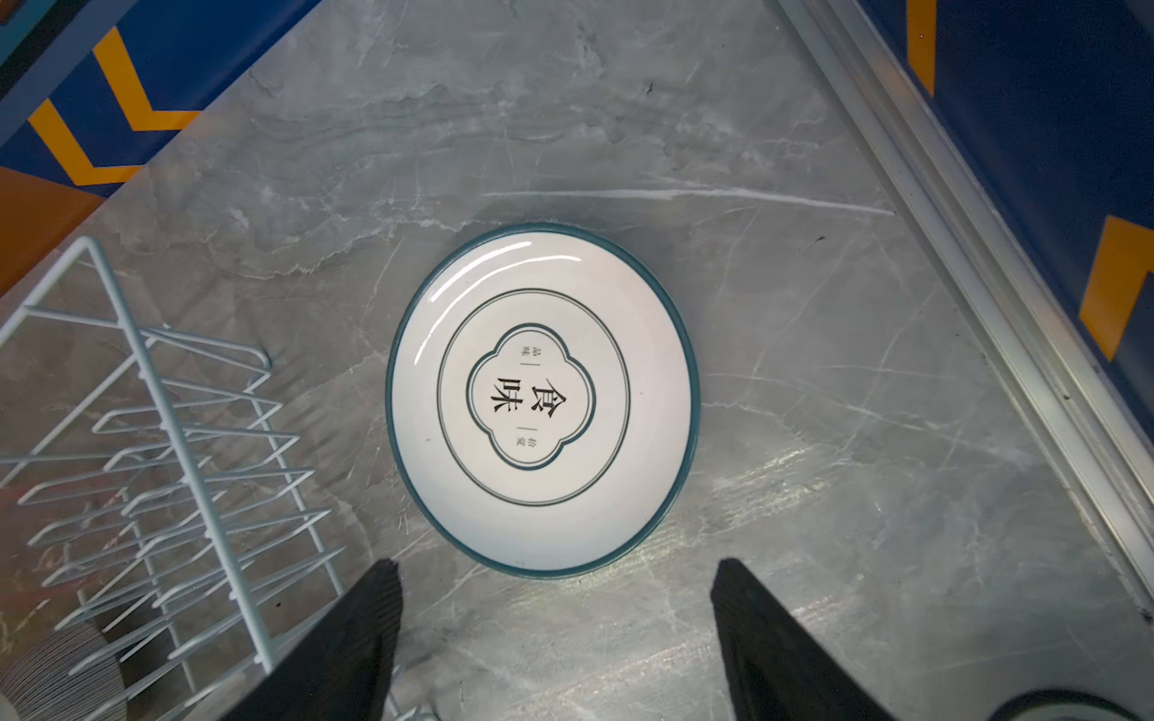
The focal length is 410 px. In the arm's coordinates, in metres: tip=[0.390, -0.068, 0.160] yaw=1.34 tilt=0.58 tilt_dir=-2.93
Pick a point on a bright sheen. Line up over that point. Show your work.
Bright sheen: pixel (780, 461)
Spot straight below the gripper: (622, 464)
Gap right in the picture ≈ 0.080 m
Gap up in the picture ≈ -0.001 m
Picture right, in the arm's axes = (cos(yaw), sin(yaw)) = (cos(1.34), sin(1.34)) = (0.229, 0.973)
Picture up, in the arm's axes = (-sin(yaw), cos(yaw)) = (-0.973, 0.229)
Move = gap right · picture right + gap up · picture up = 0.080 · (0.229, 0.973) + (-0.001) · (-0.973, 0.229) = (0.019, 0.078) m
Target = tip + move = (0.390, -0.068) + (0.019, 0.078) = (0.409, 0.010) m
Length of the move = √(0.019² + 0.078²) = 0.080 m
Lined up to begin with (within 0.02 m)? 0.080 ≥ 0.02, so no
